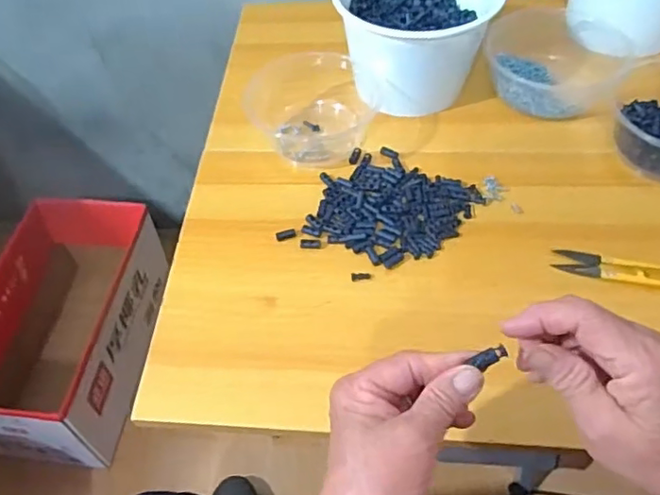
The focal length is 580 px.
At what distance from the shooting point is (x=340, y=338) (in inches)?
18.14

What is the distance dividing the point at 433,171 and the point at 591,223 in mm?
144

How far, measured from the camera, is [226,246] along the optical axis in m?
0.514

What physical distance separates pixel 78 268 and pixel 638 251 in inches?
37.84

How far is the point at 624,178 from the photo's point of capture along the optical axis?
1.808ft

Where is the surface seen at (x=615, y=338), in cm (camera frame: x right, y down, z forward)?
(13.3, 4.3, 28.2)

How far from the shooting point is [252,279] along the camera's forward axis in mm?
496

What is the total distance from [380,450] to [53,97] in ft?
2.796

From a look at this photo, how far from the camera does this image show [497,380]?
1.400 feet

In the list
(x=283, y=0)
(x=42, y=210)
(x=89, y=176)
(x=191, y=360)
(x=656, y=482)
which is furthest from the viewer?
(x=89, y=176)

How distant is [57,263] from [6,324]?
0.633 feet

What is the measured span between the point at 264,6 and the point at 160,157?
389mm

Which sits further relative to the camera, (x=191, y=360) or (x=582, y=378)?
(x=191, y=360)

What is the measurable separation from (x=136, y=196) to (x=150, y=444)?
463mm

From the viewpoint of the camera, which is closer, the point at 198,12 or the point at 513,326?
the point at 513,326

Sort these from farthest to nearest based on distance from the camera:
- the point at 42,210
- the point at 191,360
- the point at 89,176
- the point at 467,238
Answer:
the point at 89,176
the point at 42,210
the point at 467,238
the point at 191,360

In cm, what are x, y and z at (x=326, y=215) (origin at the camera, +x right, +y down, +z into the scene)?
(-0.4, -2.9, 53.0)

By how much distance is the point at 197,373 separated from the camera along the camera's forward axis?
1.466ft

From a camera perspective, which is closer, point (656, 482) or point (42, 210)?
point (656, 482)

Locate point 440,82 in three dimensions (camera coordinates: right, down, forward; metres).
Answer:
(0.109, -0.165, 0.584)

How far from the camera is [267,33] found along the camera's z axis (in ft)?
2.334

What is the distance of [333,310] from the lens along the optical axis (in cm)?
47.5

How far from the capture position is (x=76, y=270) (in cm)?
109.9
